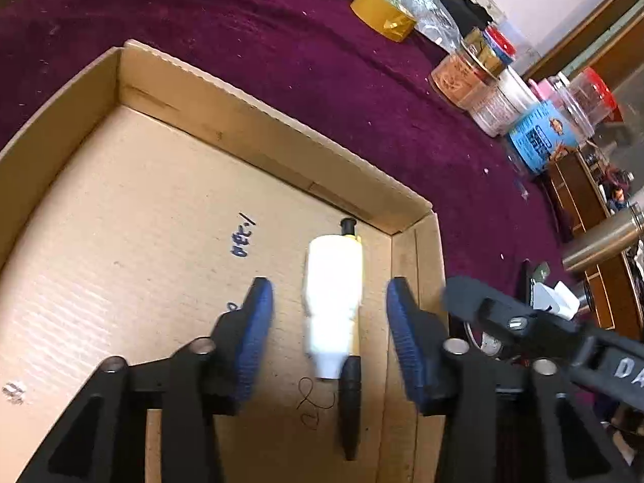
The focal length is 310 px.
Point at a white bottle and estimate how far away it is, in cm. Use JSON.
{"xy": [331, 294], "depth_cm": 13.8}
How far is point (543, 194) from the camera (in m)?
0.479
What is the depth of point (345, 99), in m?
0.259
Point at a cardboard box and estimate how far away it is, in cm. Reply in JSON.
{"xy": [88, 248], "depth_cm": 9.9}
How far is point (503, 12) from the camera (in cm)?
128.6
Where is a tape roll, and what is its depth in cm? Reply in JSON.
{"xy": [371, 5], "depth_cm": 41.4}
